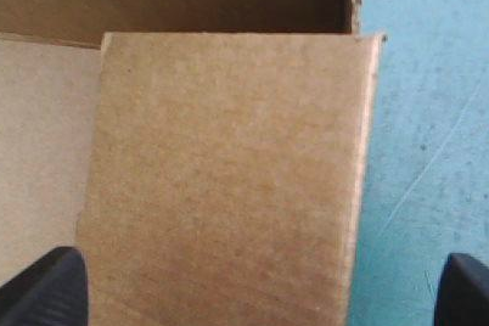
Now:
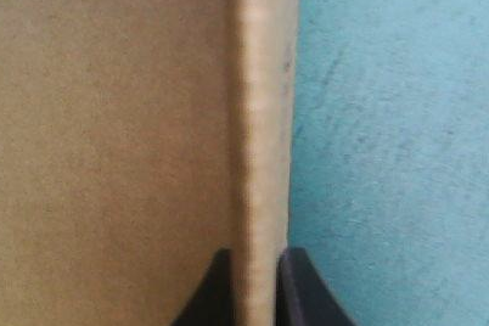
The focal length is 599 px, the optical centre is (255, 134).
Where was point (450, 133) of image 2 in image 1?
[423, 149]
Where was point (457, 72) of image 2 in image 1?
[421, 61]
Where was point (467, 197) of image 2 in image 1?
[459, 238]
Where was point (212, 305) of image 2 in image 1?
on the gripper
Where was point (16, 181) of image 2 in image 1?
out of view
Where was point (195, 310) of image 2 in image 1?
on the gripper
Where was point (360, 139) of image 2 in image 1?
hidden
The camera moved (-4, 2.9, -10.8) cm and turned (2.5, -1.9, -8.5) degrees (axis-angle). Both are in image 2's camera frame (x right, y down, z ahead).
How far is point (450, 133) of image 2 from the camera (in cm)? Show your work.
Match in image 1: (423, 149)
Lens distortion: small
With the camera's turn undone = (423, 149) rotated by (-2.5, 1.9, 8.5) degrees = (439, 202)
Parallax in y = 202 − 133 = 69 px
Pixels from centre = 202 − 134 = 68 px
Depth = (focal length × move down − pixels from centre × move ahead) / parallax = (599 × 2.9 − 68 × (-10.8)) / 69 = (1737.1 − (-734.4)) / 69 = 2471.5 / 69 = 35.8 cm
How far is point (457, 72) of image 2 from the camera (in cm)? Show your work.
Match in image 1: (421, 61)
Lens distortion: small
With the camera's turn undone = (421, 61) rotated by (-2.5, 1.9, 8.5) degrees = (449, 114)
Parallax in y = 114 − 72 = 42 px
Pixels from centre = 114 − 134 = -20 px
Depth = (focal length × move down − pixels from centre × move ahead) / parallax = (599 × 2.9 − (-20) × (-10.8)) / 42 = (1737.1 − 216) / 42 = 1521.1 / 42 = 36.2 cm
